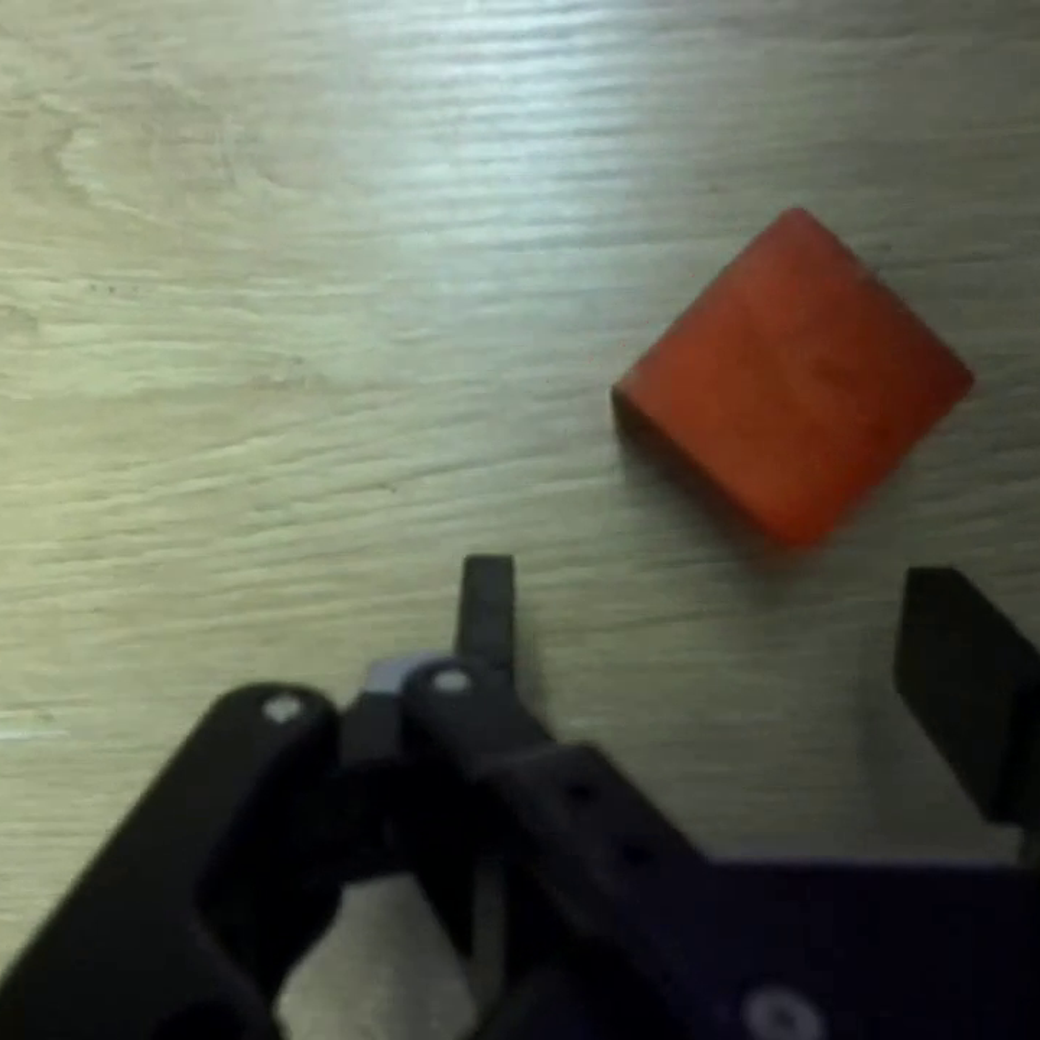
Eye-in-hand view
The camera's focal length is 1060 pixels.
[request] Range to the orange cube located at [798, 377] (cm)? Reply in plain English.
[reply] The camera sees the orange cube located at [798, 377] at a depth of 16.1 cm.
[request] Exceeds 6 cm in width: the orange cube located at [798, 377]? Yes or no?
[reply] no
